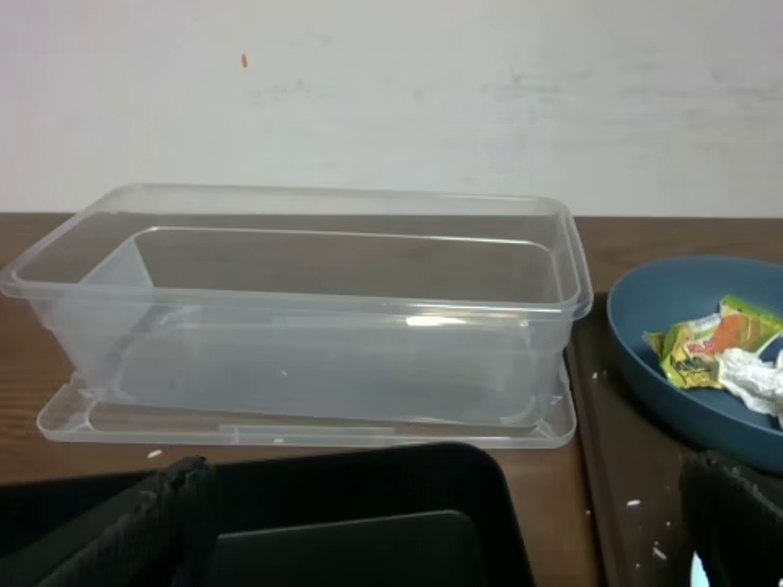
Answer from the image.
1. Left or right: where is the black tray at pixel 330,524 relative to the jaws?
Left
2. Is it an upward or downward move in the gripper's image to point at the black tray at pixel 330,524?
Down
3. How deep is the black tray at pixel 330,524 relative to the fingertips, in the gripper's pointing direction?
12.0 centimeters
